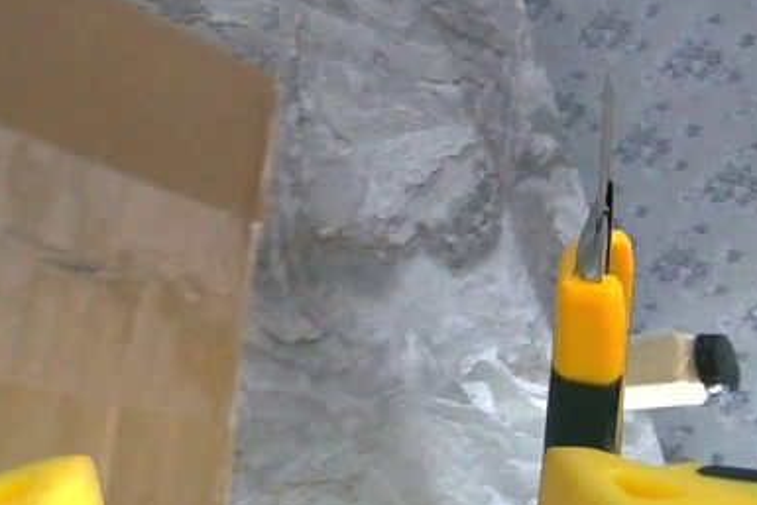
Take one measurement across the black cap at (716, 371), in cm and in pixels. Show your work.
Physical size ≈ 3.8 cm
Edges: (716, 335), (716, 392)
Size in the image = 392 - 335 = 57 px
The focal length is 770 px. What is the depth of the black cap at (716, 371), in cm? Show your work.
Depth = focal length * physical size / size in the image = 770 * 3.8 / 57 = 51.3 cm
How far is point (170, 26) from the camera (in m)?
0.189
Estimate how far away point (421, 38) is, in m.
0.571
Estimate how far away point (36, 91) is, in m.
0.161
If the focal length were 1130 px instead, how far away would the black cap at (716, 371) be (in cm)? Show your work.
Depth = focal length * physical size / size in the image = 1130 * 3.8 / 57 = 75.3 cm
